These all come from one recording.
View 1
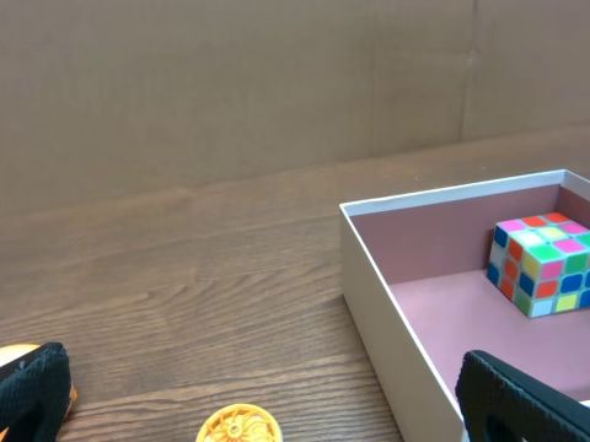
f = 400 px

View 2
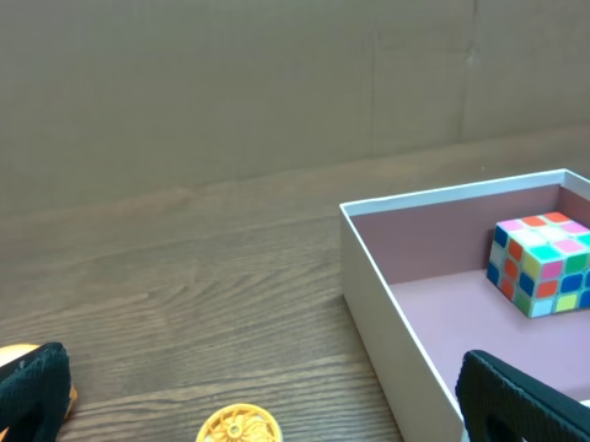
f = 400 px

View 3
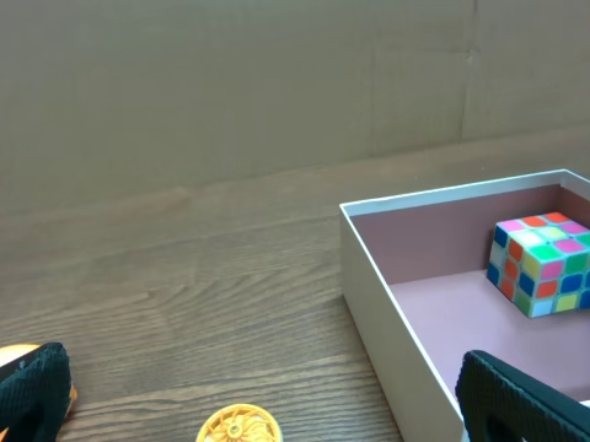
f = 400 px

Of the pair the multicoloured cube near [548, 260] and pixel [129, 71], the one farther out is pixel [129, 71].
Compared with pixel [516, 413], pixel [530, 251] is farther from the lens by 228 millimeters.
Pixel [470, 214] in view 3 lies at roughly 338 millimeters from the camera.
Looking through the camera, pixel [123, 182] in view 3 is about 580 millimeters away.
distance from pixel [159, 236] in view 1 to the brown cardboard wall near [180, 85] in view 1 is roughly 207 millimeters
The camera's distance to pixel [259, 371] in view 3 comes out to 298 millimeters.
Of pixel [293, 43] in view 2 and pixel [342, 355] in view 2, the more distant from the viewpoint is pixel [293, 43] in view 2.
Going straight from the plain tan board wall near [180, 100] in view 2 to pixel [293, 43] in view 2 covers 170 millimeters.
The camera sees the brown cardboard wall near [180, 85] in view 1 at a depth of 528 millimeters.
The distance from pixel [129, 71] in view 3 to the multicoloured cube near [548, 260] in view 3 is 502 millimeters.
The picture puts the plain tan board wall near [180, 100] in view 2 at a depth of 537 millimeters.
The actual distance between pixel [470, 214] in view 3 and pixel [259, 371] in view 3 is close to 211 millimeters.
